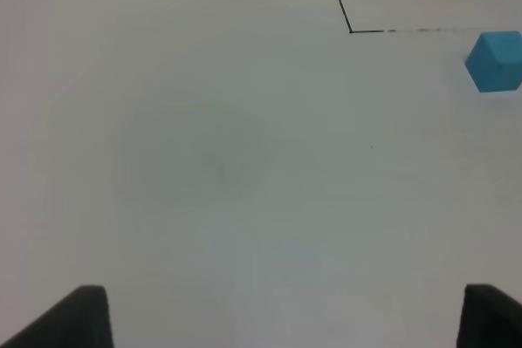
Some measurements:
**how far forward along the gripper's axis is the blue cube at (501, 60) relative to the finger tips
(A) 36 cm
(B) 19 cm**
A

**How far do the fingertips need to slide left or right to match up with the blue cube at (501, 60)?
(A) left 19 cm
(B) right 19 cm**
B

